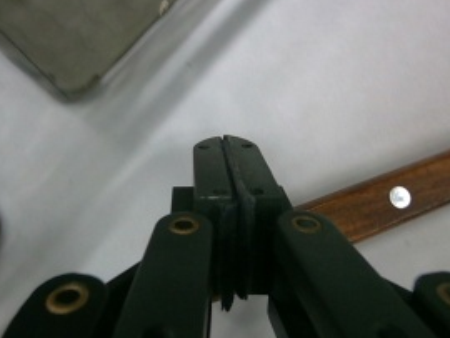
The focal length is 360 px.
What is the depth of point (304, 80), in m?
0.120
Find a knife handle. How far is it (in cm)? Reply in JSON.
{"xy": [365, 208], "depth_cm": 9.9}
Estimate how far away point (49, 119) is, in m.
0.118
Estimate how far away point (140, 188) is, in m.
0.112
